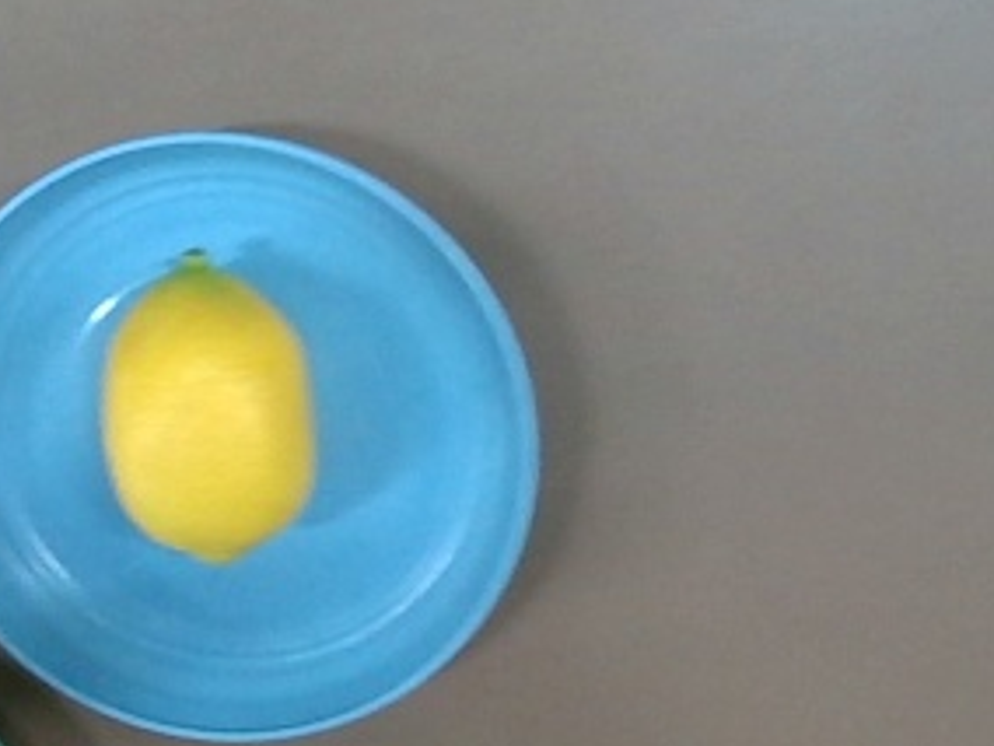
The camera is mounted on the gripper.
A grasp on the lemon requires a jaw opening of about 60 mm.
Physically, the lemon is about 89 mm in length.
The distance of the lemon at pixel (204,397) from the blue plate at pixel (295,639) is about 110 mm.
